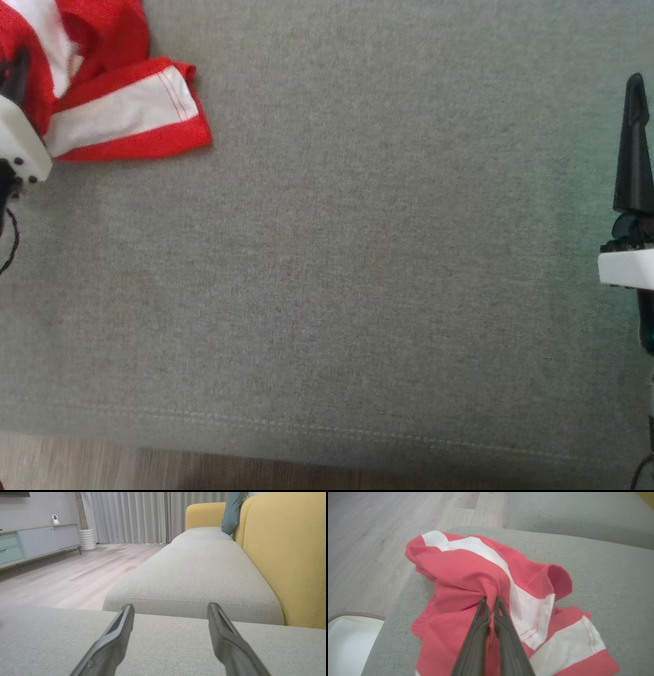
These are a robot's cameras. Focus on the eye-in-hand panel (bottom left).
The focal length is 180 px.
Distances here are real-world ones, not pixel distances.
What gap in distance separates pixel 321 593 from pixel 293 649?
8.98 inches

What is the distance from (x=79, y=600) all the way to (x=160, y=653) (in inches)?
49.95

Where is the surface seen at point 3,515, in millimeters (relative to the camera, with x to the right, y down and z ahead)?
(-1942, -830, 2238)

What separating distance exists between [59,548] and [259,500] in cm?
261.3

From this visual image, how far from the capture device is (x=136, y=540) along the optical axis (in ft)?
12.878

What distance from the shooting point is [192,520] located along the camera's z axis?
274.6cm

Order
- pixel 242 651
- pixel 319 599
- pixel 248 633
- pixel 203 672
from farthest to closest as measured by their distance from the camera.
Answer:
pixel 319 599 > pixel 248 633 > pixel 203 672 > pixel 242 651

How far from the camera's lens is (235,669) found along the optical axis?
68 mm

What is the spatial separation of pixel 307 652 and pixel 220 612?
243 millimetres

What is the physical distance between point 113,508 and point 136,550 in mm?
1257

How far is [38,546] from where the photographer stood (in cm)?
234.7

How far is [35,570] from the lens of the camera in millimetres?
2288

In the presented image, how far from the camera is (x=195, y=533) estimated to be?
186.3 centimetres

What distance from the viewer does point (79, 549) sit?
3296 millimetres

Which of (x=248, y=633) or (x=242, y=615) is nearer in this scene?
(x=248, y=633)

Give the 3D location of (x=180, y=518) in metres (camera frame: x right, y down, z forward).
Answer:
(0.338, -1.267, 3.576)

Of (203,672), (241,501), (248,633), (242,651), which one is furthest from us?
(241,501)

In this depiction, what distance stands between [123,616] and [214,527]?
258.0 cm

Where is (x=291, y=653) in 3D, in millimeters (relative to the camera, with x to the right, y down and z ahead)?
(180, 97, 242)

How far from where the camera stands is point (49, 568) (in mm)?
2395

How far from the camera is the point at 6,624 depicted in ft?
1.254

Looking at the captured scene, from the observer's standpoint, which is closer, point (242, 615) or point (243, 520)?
point (242, 615)

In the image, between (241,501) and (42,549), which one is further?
(42,549)
